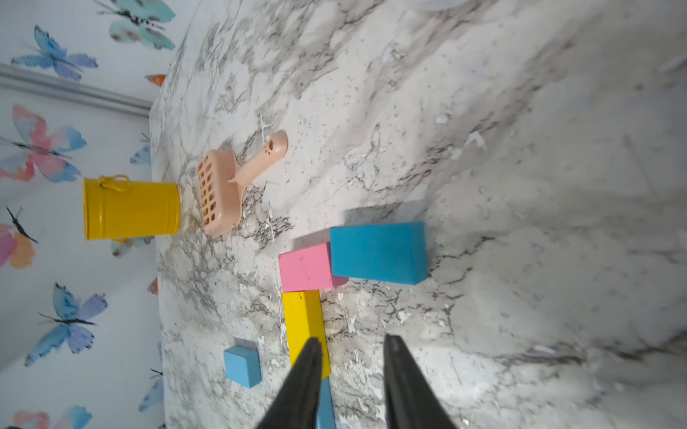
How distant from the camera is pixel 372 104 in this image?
0.156 meters

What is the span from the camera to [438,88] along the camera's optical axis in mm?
127

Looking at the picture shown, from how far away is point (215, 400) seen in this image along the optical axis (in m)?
0.348

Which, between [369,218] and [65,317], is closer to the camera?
[369,218]

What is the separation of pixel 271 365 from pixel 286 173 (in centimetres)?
17.6

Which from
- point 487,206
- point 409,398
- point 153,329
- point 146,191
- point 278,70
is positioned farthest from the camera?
point 153,329

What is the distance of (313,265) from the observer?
173 millimetres

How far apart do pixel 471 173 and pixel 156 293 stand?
30.35 inches

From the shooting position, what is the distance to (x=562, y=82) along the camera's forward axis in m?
0.094

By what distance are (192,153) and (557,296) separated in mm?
456

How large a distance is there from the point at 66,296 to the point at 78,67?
444 mm

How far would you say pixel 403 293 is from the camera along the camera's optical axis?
0.142 meters

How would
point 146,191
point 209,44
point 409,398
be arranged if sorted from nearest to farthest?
point 409,398 → point 209,44 → point 146,191

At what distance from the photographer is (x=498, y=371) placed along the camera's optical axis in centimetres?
11.1

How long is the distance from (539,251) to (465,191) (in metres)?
0.038

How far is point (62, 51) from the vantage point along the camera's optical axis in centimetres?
46.8

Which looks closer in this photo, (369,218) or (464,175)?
(464,175)

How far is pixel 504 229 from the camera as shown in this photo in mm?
108

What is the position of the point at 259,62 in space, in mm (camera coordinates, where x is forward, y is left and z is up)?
(249, 85, 144)

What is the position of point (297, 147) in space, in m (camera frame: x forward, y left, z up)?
(0.208, 0.039, 0.053)

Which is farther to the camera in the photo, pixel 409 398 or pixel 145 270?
pixel 145 270

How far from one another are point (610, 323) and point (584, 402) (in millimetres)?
31

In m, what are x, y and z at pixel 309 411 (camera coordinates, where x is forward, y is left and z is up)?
(0.074, 0.010, -0.055)
